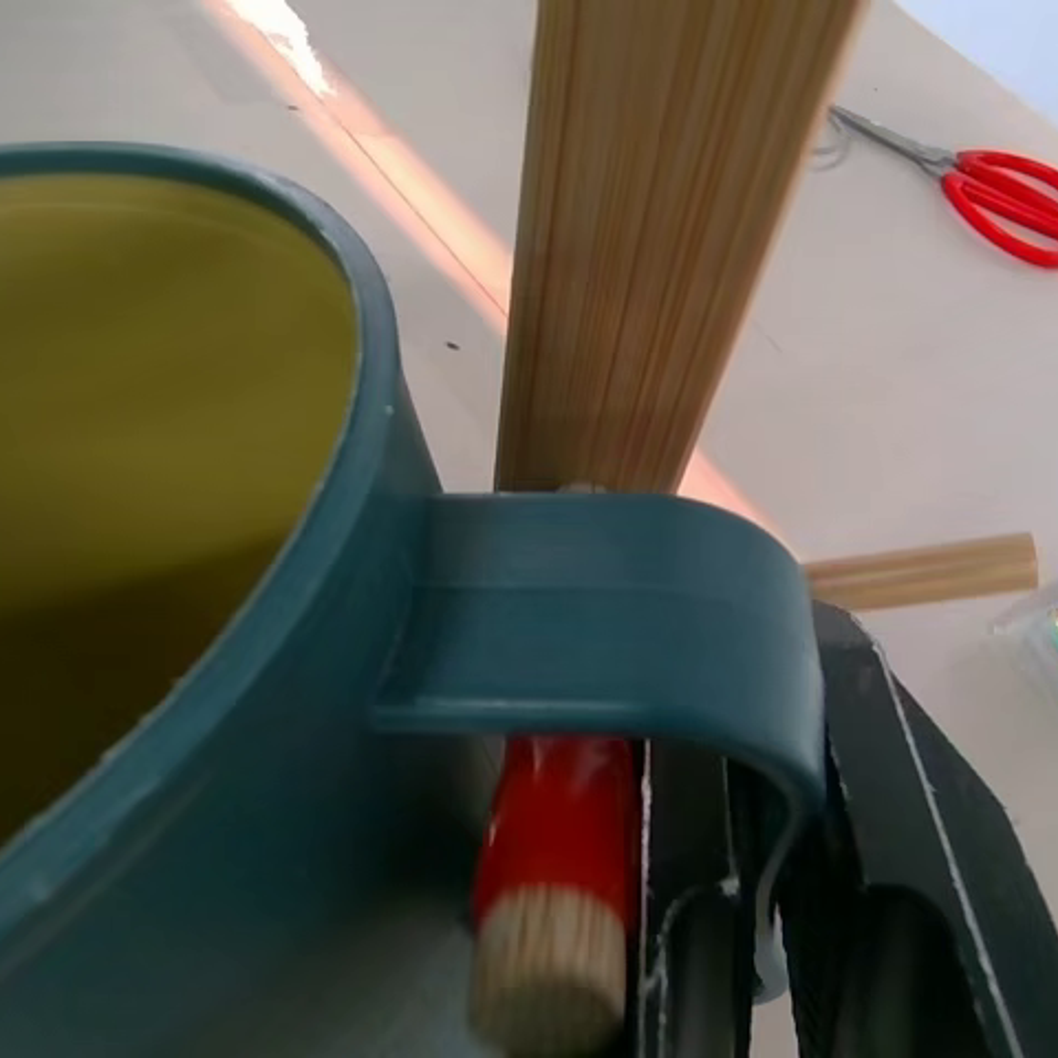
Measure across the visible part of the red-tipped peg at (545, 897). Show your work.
Real span: about 1.1 cm
Edge pixels: (474, 897), (638, 897)
Span in the image = 638 - 474 = 164 px
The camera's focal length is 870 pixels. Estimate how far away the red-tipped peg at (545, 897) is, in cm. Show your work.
Depth = focal length * real span / span in the image = 870 * 1.1 / 164 = 5.8 cm
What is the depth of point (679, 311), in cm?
9.8
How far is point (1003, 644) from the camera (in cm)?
30.0
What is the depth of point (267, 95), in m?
0.37
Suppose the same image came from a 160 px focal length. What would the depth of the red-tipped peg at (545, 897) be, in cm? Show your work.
Depth = focal length * real span / span in the image = 160 * 1.1 / 164 = 1.1 cm
